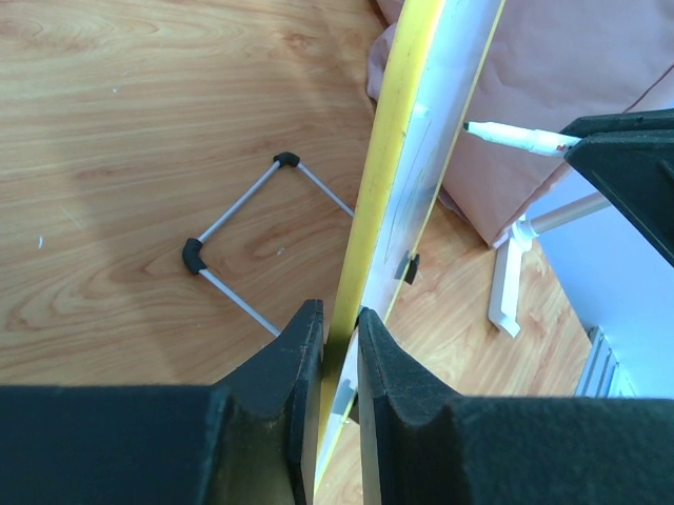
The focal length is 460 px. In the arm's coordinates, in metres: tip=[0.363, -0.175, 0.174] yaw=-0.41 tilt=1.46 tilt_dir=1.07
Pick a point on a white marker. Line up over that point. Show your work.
White marker: pixel (542, 142)
Where the gripper would land: (157, 402)
Error right in the image ≈ 0.067 m
Error up in the image ≈ 0.082 m
Image right, in the arm's axes = (cos(yaw), sin(yaw)) = (cos(-0.41), sin(-0.41)) = (0.917, -0.399)
Image up, in the arm's axes = (-sin(yaw), cos(yaw)) = (0.399, 0.917)
Move = error right × image right + error up × image up = 0.067 × (0.917, -0.399) + 0.082 × (0.399, 0.917) = (0.094, 0.048) m
Goal = tip + move = (0.363, -0.175) + (0.094, 0.048) = (0.457, -0.127) m
Length of the move = √(0.094² + 0.048²) = 0.106 m
Already lined up (within 0.02 m)? 0.106 ≥ 0.02, so no
